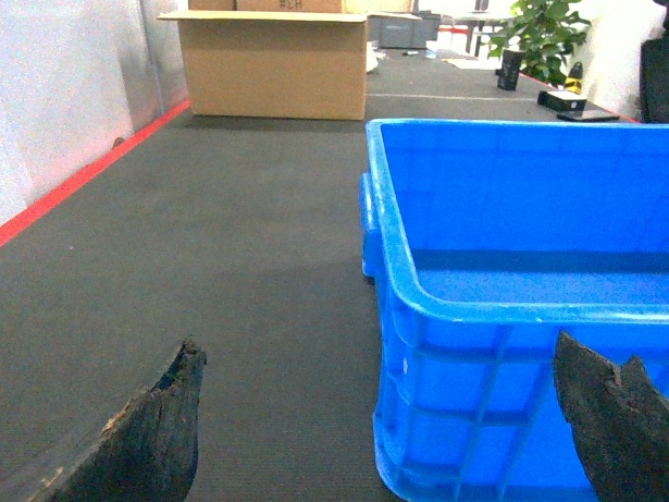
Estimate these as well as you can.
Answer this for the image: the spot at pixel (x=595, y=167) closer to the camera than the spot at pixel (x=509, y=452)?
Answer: No
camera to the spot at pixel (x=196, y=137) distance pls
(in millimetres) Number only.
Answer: 980
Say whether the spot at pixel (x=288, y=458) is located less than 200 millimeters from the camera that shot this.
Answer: No
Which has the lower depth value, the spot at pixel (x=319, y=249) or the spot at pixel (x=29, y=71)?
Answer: spot at pixel (x=319, y=249)
